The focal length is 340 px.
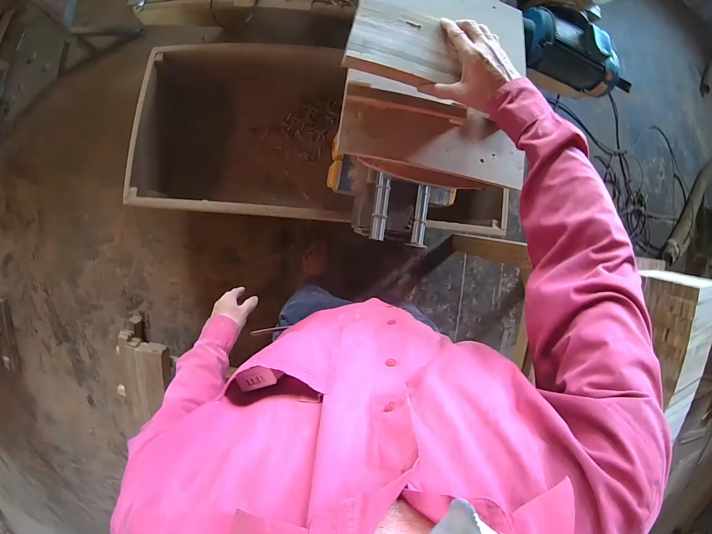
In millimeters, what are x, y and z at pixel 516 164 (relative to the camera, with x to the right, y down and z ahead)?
(288, -181, 542)

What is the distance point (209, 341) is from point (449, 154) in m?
0.530

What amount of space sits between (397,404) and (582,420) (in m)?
0.162

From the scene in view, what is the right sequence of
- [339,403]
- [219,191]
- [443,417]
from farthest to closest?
[219,191]
[339,403]
[443,417]

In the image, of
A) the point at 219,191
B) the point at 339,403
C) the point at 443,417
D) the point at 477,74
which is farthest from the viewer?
the point at 219,191

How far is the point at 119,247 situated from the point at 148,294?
10.79 inches

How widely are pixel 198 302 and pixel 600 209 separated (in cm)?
160.4

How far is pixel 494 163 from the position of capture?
0.537 metres

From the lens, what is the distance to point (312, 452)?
230 mm

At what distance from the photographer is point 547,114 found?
0.369m

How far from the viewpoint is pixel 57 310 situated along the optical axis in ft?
4.428

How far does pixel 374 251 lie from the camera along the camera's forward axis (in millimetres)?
1536

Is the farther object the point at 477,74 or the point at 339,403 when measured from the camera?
the point at 477,74

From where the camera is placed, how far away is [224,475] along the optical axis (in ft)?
0.670

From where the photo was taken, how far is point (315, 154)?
1.346 meters

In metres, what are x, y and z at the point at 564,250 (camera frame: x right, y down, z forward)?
(0.235, -0.016, 0.334)

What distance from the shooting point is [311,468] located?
0.214 meters

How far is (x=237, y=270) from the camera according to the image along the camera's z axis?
4.941ft

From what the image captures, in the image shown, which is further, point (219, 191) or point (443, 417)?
point (219, 191)

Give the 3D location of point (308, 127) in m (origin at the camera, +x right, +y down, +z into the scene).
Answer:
(-0.195, -0.570, 1.303)

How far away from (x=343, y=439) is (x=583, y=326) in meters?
0.238

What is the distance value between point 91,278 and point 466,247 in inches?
74.11
